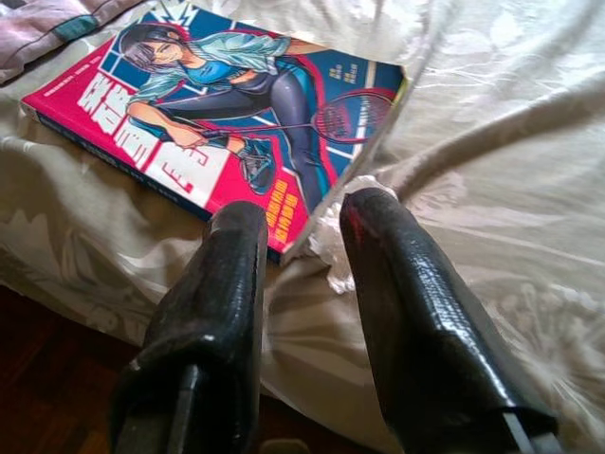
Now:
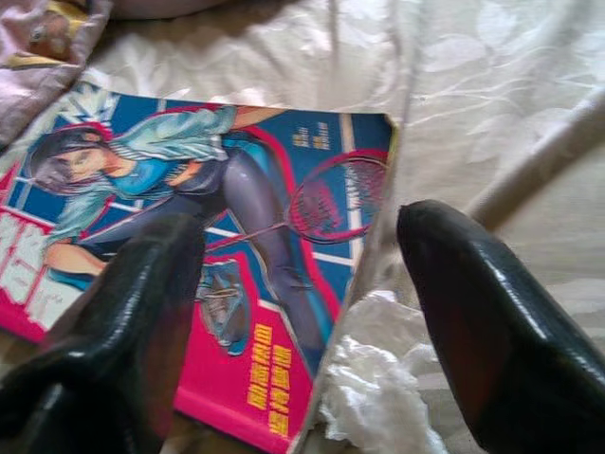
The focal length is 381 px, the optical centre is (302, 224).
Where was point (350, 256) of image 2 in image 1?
[352, 153]
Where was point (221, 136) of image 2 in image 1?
[275, 57]
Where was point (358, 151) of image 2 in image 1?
[375, 89]
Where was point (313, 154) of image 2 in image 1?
[342, 85]
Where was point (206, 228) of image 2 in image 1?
[252, 116]
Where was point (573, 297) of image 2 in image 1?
[490, 216]
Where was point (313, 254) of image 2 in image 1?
[326, 147]
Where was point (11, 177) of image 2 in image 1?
[105, 49]
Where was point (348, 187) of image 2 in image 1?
[361, 111]
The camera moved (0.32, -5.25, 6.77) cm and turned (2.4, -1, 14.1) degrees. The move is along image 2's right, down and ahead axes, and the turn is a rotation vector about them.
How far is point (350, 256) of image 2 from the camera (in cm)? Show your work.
Same point in image 1: (352, 153)
Lens distortion: small
Without the rotation = (352, 153) rotated by (-2.4, 1, -14.1) degrees = (342, 158)
Disparity in y = 158 − 256 = -98 px
Pixels from centre = 158 − 224 = -66 px
Depth = (focal length × move down − pixels from centre × move ahead) / disparity = (381 × (-5.25) − (-66) × 6.77) / (-98) = (-2000.25 − (-446.82)) / (-98) = -1553.43 / (-98) = 15.9 cm
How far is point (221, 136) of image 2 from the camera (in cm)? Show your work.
Same point in image 1: (275, 57)
Lens distortion: small
Without the rotation = (275, 57) rotated by (-2.4, 1, -14.1) degrees = (245, 86)
Disparity in y = 86 − 136 = -50 px
Pixels from centre = 86 − 224 = -138 px
Depth = (focal length × move down − pixels from centre × move ahead) / disparity = (381 × (-5.25) − (-138) × 6.77) / (-50) = (-2000.25 − (-934.26)) / (-50) = -1065.99 / (-50) = 21.3 cm
